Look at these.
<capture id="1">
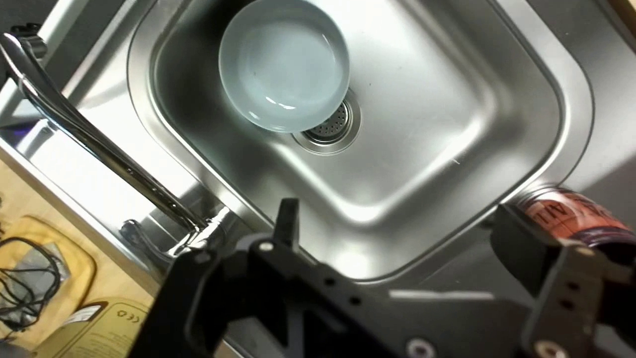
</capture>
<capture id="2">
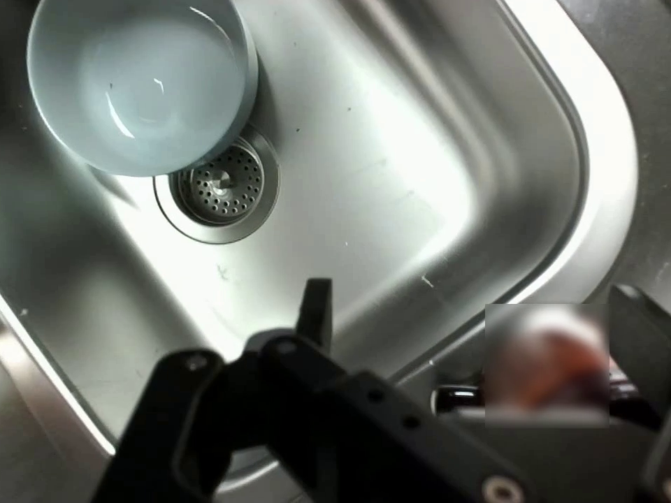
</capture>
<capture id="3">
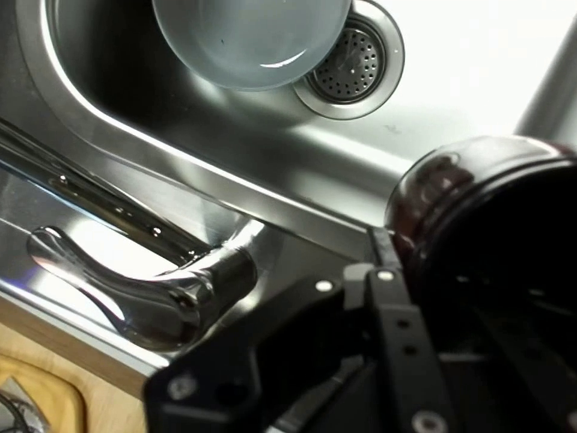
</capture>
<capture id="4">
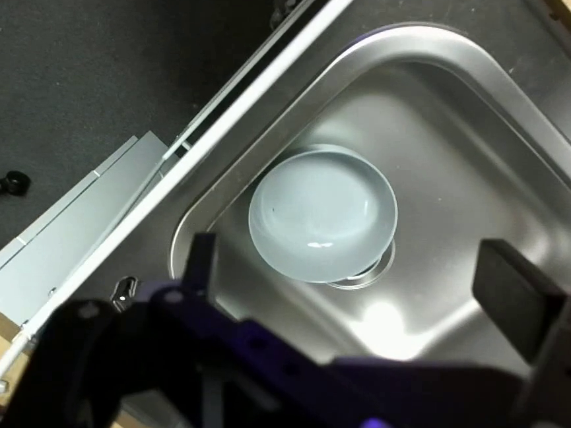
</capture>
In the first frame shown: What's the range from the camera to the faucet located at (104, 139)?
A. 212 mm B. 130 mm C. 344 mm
C. 344 mm
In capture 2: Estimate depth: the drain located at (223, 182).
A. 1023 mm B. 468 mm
B. 468 mm
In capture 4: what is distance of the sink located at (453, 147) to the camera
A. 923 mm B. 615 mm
B. 615 mm
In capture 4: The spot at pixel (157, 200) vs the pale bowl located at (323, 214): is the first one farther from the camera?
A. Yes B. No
B. No
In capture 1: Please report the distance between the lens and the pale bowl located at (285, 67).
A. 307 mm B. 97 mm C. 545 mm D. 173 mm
C. 545 mm
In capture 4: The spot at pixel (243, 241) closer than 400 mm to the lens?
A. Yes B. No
B. No
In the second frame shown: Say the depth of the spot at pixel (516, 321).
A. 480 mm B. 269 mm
B. 269 mm
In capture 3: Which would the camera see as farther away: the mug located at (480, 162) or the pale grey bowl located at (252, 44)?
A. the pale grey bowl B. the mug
A. the pale grey bowl
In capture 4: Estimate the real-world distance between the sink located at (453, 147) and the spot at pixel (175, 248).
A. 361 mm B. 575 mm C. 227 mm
A. 361 mm
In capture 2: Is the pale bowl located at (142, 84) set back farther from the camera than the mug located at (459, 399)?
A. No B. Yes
B. Yes
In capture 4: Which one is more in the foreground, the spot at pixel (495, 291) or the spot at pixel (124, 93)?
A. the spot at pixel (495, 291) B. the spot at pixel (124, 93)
A. the spot at pixel (495, 291)
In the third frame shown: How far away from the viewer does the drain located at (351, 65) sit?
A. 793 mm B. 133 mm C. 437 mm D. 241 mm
C. 437 mm
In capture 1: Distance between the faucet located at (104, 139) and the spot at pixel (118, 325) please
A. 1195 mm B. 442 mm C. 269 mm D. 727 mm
C. 269 mm
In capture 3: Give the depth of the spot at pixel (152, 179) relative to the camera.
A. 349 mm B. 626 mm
A. 349 mm
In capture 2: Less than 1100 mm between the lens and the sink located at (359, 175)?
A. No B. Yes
B. Yes
